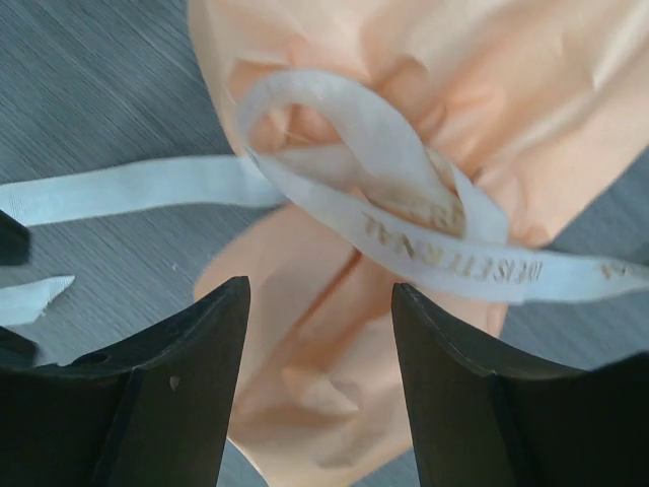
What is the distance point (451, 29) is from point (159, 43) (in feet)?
0.511

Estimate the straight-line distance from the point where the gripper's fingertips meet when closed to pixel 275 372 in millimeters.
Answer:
43

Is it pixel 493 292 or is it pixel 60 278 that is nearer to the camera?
pixel 493 292

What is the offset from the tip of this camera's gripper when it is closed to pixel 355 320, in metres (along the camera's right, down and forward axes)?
(0.015, 0.015, 0.020)

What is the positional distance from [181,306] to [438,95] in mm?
179

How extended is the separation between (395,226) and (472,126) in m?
0.062

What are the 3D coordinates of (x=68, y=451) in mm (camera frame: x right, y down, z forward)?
(-34, 28, 52)

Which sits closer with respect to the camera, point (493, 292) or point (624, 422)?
point (624, 422)

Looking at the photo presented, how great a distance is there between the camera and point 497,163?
16.7cm

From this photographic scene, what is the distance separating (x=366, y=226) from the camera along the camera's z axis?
153 mm

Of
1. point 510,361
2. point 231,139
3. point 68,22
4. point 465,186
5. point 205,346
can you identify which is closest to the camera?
point 510,361

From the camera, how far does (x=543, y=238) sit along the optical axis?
0.203 m

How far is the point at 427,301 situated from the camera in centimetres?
11.9

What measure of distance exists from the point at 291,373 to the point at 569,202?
0.530 feet

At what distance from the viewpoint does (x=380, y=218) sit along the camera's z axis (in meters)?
0.151

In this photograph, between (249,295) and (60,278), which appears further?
(60,278)

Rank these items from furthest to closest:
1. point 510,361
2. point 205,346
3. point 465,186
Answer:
1. point 465,186
2. point 205,346
3. point 510,361

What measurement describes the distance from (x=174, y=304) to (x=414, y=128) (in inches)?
6.52

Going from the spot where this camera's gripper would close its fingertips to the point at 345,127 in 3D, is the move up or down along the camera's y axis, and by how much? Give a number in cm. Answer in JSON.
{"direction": "up", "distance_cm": 6.5}

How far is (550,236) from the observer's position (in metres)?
0.204

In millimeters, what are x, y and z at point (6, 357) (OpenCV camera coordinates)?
(-90, 32, 110)

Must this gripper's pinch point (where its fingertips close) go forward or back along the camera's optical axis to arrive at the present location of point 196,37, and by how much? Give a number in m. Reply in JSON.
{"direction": "forward", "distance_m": 0.039}

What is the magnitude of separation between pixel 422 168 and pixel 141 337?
11.7 centimetres

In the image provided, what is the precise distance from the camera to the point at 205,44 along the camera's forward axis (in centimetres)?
17.9

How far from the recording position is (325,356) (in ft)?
0.554

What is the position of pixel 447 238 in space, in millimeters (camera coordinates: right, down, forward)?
(45, -2, 148)

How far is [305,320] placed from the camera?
0.541ft
